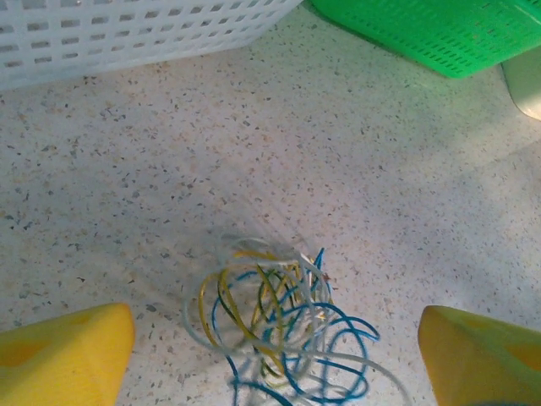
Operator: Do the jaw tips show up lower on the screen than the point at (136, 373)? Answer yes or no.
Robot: no
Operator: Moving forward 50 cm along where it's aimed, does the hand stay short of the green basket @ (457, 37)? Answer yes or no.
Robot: no
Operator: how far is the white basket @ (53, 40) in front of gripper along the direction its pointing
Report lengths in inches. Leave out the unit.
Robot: 2.8
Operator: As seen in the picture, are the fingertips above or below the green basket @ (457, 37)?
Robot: below
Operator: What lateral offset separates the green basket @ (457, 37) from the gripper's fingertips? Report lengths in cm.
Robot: 14.5 right
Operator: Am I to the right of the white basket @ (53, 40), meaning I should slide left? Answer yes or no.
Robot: yes
